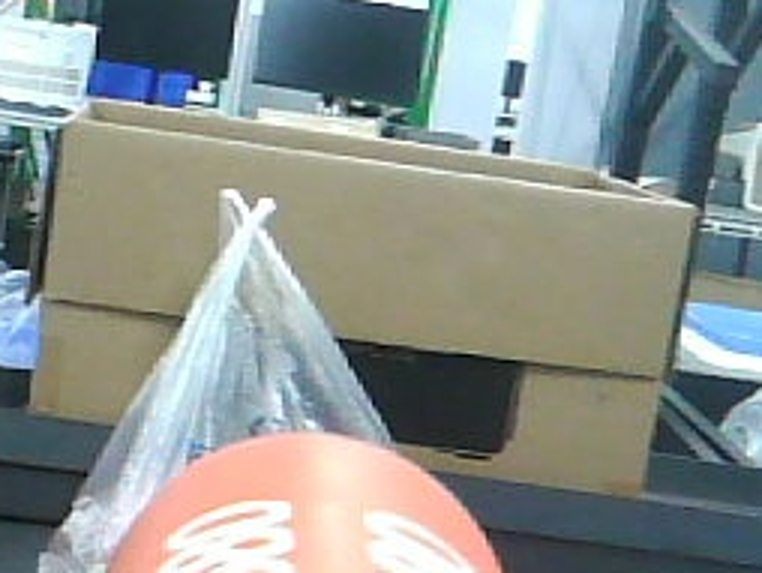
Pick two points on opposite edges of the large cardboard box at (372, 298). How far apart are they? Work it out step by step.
Real size ≈ 44.5 cm
Opposite edges: (42, 252), (671, 340)
Apparent size = sqrt((671 - 42)^2 + (340 - 252)^2) = 635 px
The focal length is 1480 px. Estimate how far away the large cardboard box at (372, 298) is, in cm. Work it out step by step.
Distance from the camera = focal length * real size / apparent size = 1480 * 44.5 / 635 = 103.7 cm
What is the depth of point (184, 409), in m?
0.826
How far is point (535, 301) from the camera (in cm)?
103.6
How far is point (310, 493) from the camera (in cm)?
12.6
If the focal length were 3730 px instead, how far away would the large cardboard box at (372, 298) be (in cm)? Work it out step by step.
Distance from the camera = focal length * real size / apparent size = 3730 * 44.5 / 635 = 261.4 cm
